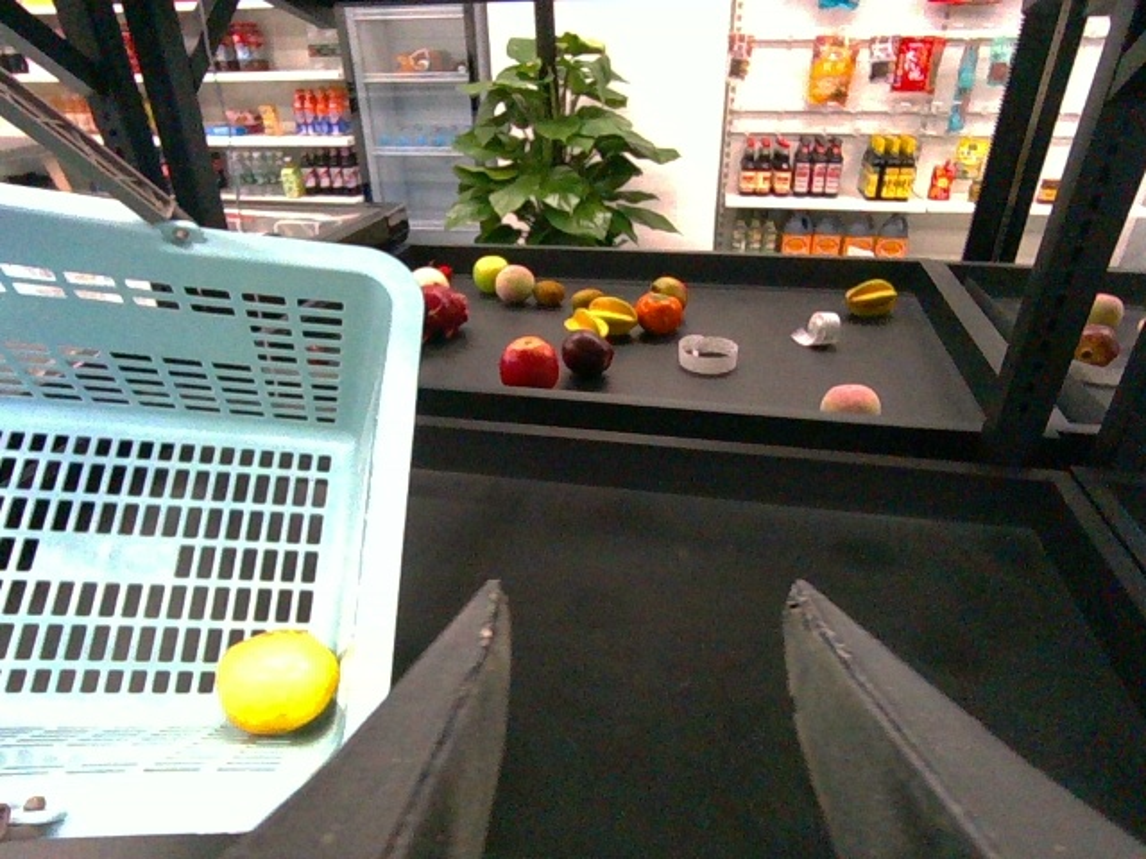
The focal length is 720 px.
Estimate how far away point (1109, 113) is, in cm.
62.5
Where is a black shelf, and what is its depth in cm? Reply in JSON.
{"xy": [752, 383], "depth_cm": 111.8}
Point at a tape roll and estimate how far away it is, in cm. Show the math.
Location: (708, 355)
Endpoints: (677, 356), (738, 356)
Size in pixels = 738 - 677 = 61 px
Physical size: about 9.9 cm
Distance from the camera = focal length * physical size / size in pixels = 720 * 9.9 / 61 = 116.9 cm
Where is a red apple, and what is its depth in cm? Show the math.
Location: (529, 364)
Endpoints: (500, 359), (559, 363)
Size in pixels = sqrt((559 - 500)^2 + (363 - 359)^2) = 59 px
Physical size: about 9.1 cm
Distance from the camera = focal length * physical size / size in pixels = 720 * 9.1 / 59 = 111.1 cm
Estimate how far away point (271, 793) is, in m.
0.28
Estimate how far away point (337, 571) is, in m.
0.50
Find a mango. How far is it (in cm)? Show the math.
Location: (278, 680)
Endpoints: (278, 629), (278, 734)
Size in pixels = 734 - 629 = 105 px
Physical size: about 5.7 cm
Distance from the camera = focal length * physical size / size in pixels = 720 * 5.7 / 105 = 39.1 cm
